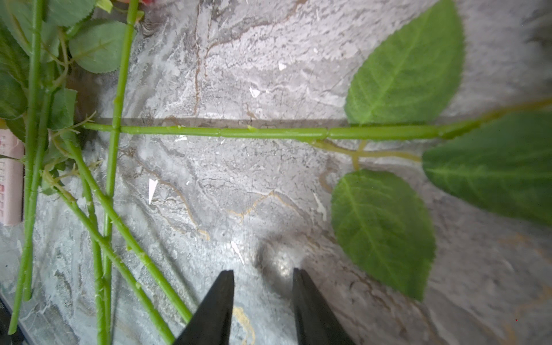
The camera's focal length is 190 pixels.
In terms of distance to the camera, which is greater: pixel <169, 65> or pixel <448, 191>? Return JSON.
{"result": "pixel <169, 65>"}

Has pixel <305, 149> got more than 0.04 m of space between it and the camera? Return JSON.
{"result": true}

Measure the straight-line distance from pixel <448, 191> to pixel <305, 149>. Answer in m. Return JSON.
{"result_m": 0.058}

